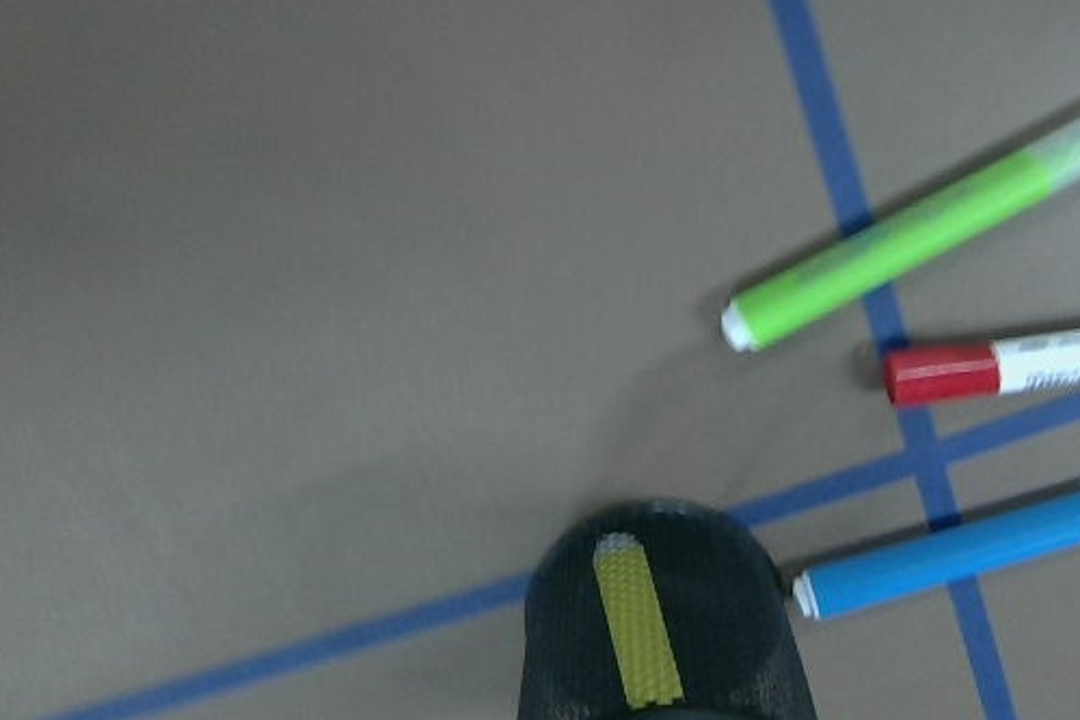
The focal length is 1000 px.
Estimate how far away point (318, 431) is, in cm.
29.4
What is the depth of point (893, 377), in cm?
28.9
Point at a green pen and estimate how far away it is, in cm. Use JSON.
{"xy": [765, 314], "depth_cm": 27.8}
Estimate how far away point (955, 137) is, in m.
0.280
